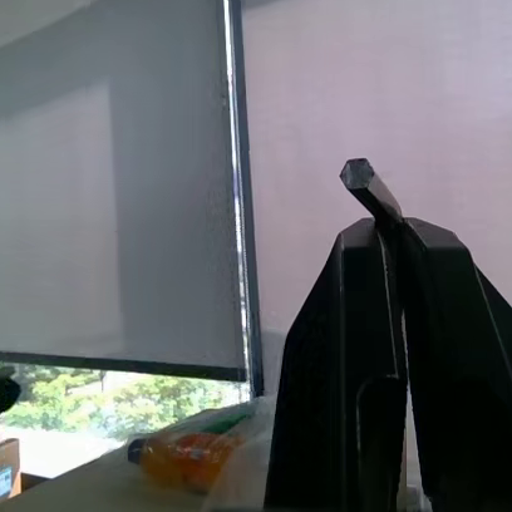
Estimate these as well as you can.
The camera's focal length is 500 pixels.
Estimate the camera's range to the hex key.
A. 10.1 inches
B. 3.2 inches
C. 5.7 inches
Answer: B.
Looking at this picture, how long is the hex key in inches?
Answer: 0.6 inches
